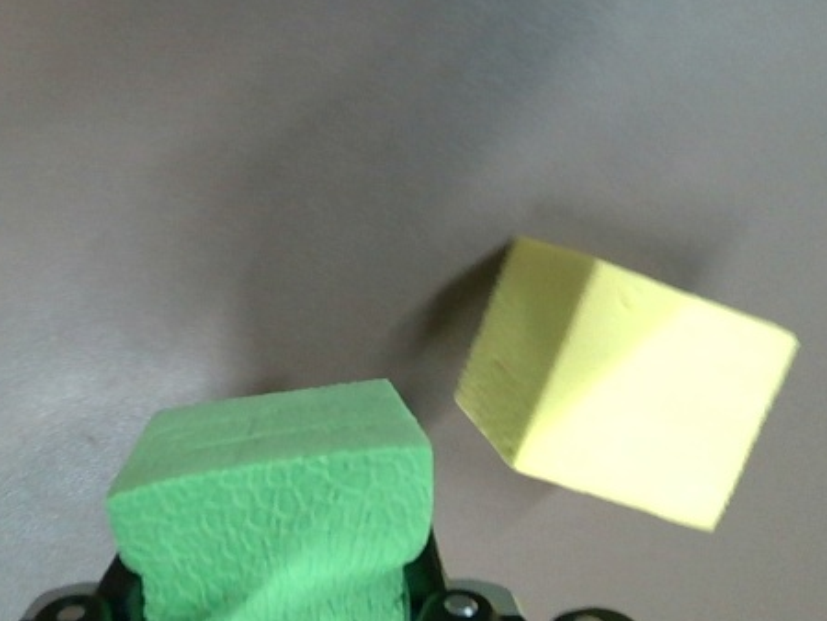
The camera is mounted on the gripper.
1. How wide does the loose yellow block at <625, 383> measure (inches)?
A gripper closing on the loose yellow block at <625, 383> needs an opening of about 2.3 in.
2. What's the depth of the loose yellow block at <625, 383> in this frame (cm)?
The loose yellow block at <625, 383> has a depth from the camera of 18.6 cm.
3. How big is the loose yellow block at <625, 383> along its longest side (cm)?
Along its longest axis, the loose yellow block at <625, 383> measures 8.4 cm.
